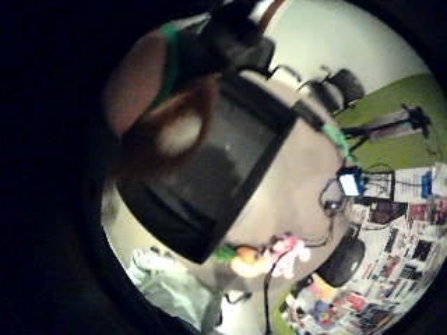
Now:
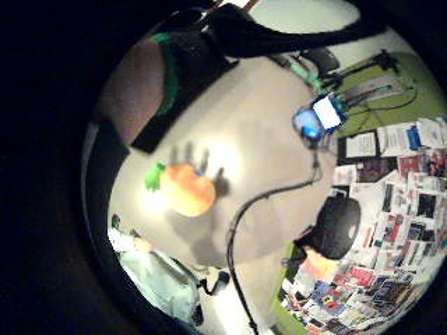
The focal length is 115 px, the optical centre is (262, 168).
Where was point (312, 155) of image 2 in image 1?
[330, 222]
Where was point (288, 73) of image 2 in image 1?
[321, 136]
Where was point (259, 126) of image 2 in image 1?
[292, 212]
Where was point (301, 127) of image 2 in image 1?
[324, 201]
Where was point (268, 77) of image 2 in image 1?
[303, 152]
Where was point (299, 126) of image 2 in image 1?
[324, 201]
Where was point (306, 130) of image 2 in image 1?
[329, 205]
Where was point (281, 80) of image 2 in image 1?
[314, 152]
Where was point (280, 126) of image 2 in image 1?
[308, 207]
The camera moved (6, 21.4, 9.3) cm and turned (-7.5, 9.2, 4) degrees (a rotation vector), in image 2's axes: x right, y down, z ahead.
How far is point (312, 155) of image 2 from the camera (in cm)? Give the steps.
Match in image 1: (330, 222)
Lens distortion: too large to triangulate
Estimated depth ≈ 40.1 cm
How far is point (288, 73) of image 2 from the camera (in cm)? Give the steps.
Match in image 1: (321, 136)
Lens distortion: too large to triangulate
Estimated depth ≈ 38.3 cm
